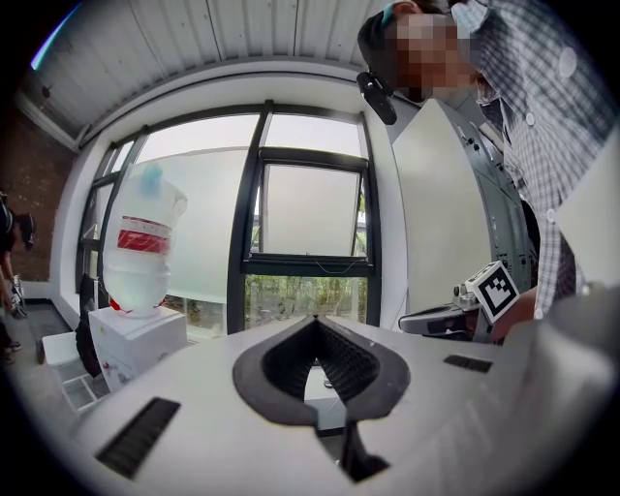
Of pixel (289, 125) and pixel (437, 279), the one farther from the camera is pixel (289, 125).
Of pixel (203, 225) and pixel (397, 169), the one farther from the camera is pixel (203, 225).
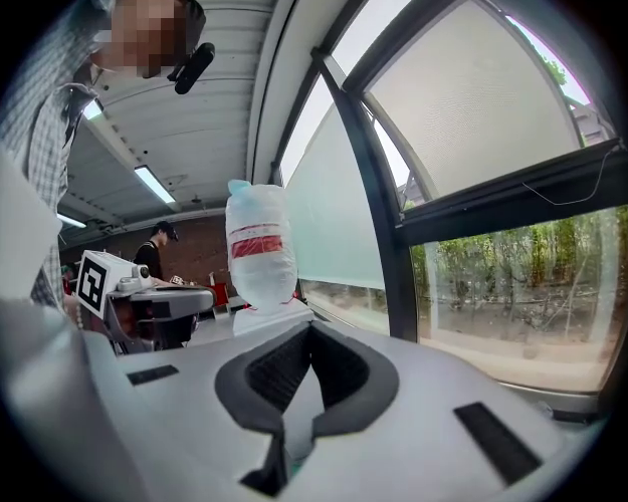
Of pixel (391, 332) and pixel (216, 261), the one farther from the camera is pixel (216, 261).
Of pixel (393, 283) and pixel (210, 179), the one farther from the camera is pixel (210, 179).
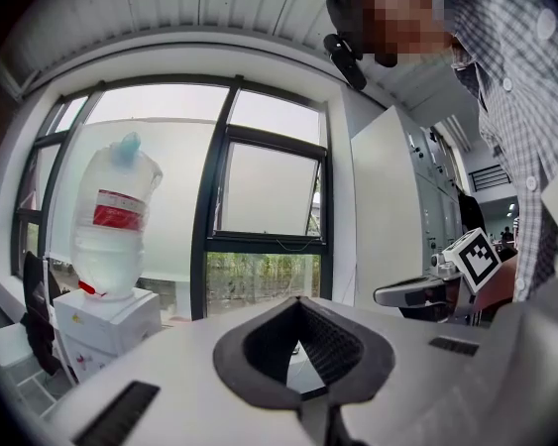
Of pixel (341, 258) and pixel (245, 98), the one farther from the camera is pixel (245, 98).
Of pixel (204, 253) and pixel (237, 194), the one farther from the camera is pixel (237, 194).
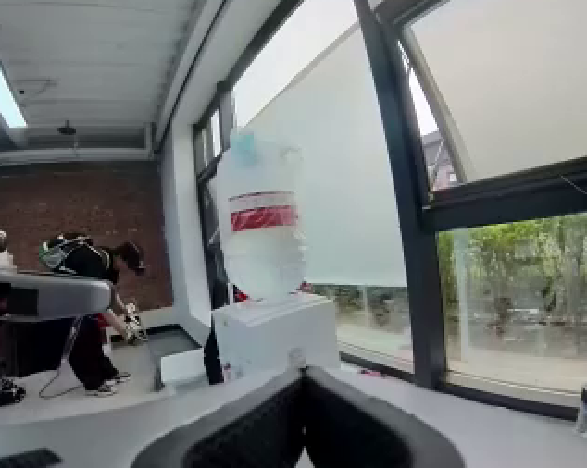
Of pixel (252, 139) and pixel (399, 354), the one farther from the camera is pixel (399, 354).
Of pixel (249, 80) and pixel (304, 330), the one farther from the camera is pixel (249, 80).
